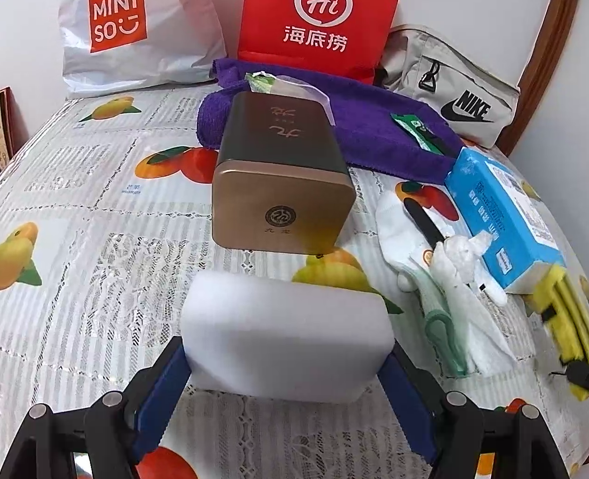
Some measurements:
Could you check if the fruit-print tablecloth near (56, 268) is closer to the camera than 7 centimetres? (Y/N) Answer: N
Depth of the white foam sponge near (288, 338) from the viewer? No need to be exact. Write numbers in words. Answer: ten centimetres
I'd like to know which is nearer the camera: the grey Nike bag near (451, 87) or the bronze tin box near (284, 175). Answer: the bronze tin box
What's the spatial distance between the grey Nike bag near (451, 87) and the fruit-print tablecloth near (56, 268)? No need to be exact. Write numbers in words. Answer: sixty centimetres
Estimate how far from the lens the blue tissue pack near (502, 213) is. No need to be exact. Write numbers in words. Answer: twenty-two centimetres
What is the distance between the camera and the surface at (125, 324)? No need to be exact. Write numbers in words. Answer: thirteen centimetres
